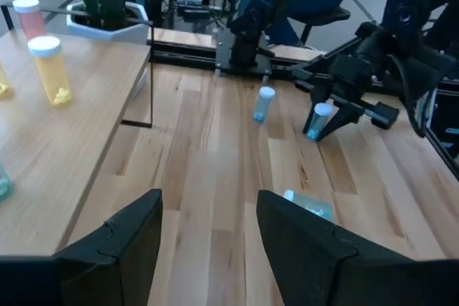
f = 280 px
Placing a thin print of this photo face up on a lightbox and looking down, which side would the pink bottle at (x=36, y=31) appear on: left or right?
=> left
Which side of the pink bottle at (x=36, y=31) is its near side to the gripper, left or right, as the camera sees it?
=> right
